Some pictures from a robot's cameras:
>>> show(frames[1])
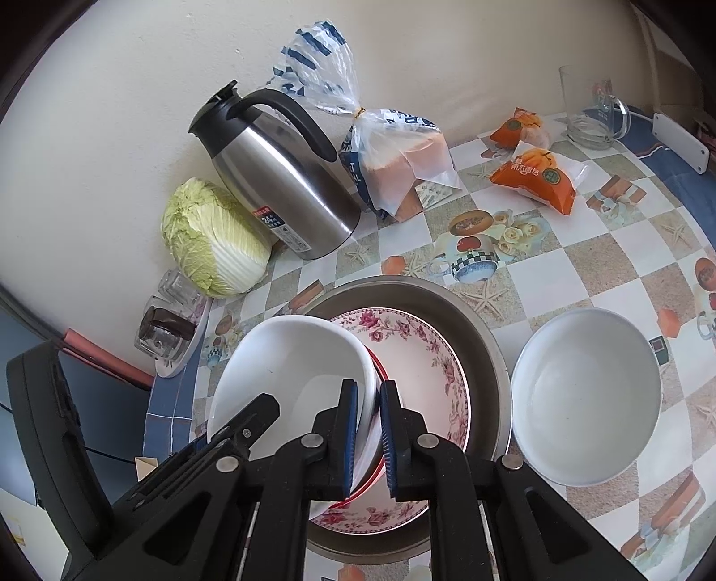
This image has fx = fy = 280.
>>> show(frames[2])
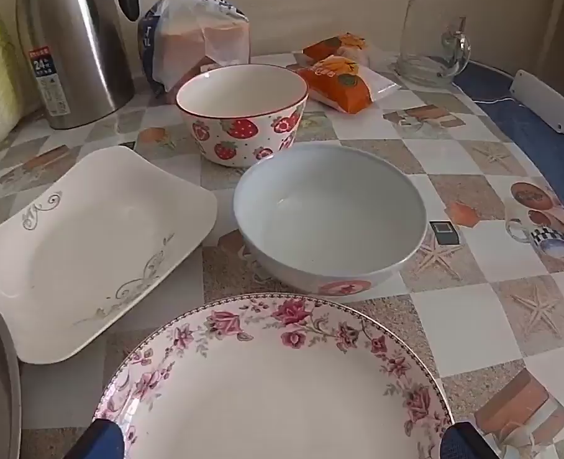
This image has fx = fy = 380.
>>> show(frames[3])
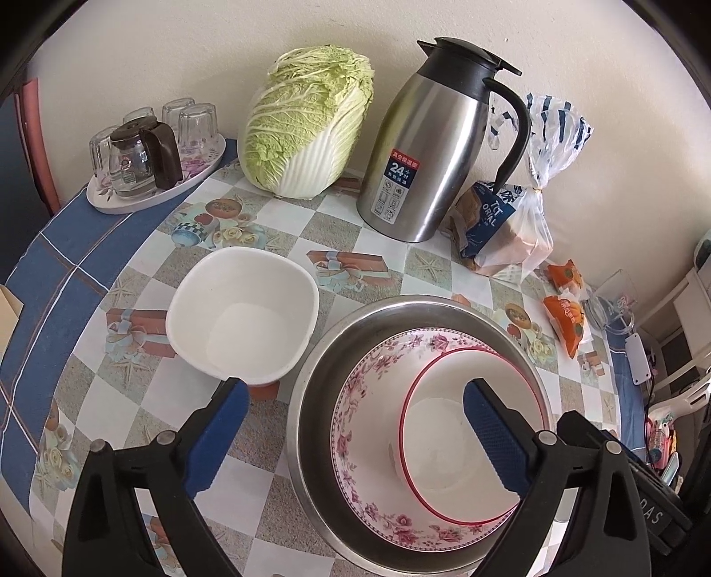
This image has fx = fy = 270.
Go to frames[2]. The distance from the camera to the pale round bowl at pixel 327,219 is 26.3 cm.
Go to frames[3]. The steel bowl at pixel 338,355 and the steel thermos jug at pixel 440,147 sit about 24.0 cm from each other.
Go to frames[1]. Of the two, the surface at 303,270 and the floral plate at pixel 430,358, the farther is the surface at 303,270.
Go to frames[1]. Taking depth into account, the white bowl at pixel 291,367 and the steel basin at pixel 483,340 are 12.5 cm apart.
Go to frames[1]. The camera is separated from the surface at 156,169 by 35.7 cm.
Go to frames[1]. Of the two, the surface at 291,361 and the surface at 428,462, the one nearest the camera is the surface at 428,462.
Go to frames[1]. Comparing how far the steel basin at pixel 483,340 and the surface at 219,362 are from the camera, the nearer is the steel basin at pixel 483,340.
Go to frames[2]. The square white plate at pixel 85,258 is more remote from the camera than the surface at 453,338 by 4.1 cm.
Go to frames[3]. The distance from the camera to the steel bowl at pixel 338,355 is 19.2 cm.
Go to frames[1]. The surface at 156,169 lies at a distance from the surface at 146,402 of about 127.6 cm.
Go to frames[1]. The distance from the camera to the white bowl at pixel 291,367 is 17.4 cm.
